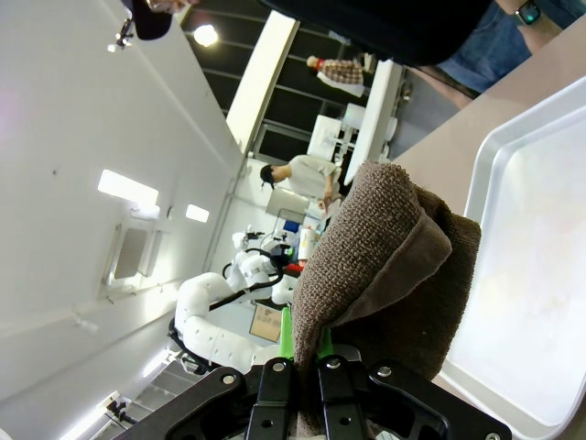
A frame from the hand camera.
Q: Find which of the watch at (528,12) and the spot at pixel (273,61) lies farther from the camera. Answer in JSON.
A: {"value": "spot at pixel (273,61)"}
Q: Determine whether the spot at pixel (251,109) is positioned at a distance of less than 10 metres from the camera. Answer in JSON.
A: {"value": true}
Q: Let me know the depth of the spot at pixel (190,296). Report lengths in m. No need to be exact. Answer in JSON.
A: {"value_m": 1.07}
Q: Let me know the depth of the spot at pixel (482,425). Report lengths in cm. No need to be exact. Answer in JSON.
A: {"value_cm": 7}
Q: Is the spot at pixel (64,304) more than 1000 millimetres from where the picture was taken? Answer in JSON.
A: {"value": true}
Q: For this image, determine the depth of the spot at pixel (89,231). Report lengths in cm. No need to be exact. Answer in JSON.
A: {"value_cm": 229}
